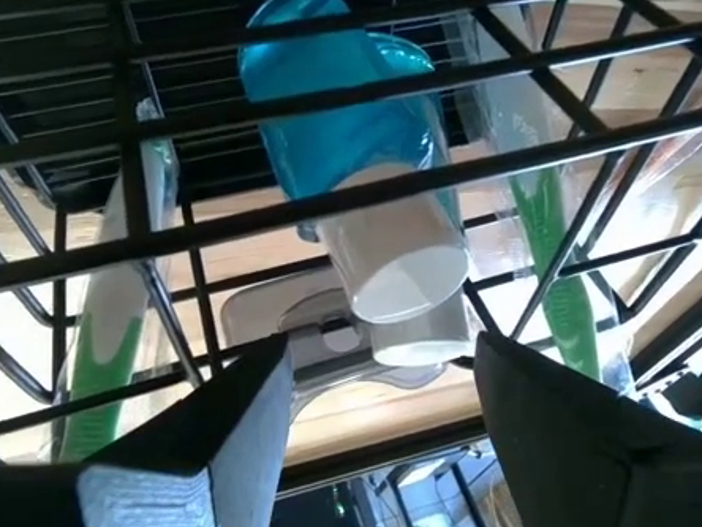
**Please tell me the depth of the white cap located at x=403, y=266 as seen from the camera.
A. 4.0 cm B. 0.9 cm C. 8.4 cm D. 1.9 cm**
C

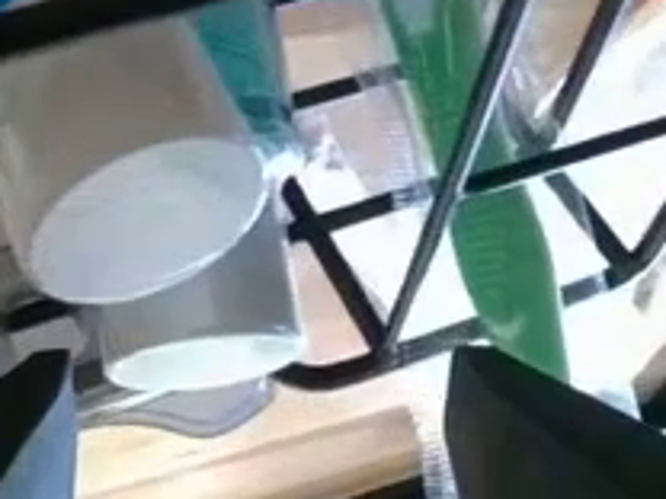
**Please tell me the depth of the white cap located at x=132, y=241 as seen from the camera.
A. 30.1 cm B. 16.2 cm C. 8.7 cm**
C

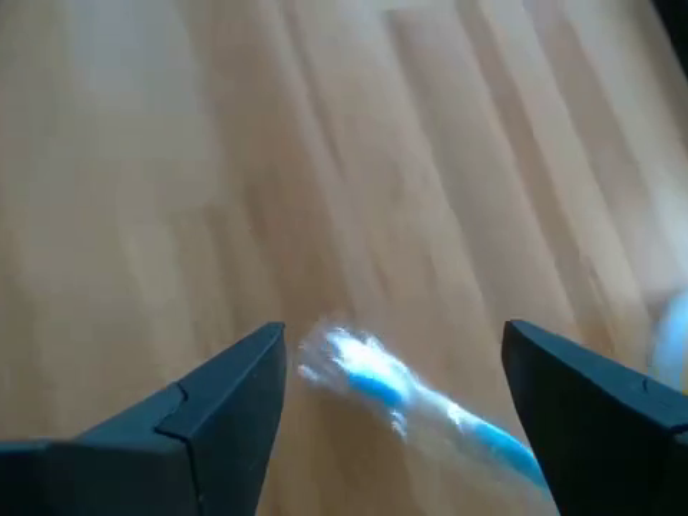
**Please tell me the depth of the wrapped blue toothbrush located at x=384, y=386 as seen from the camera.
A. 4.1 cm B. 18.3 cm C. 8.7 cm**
B

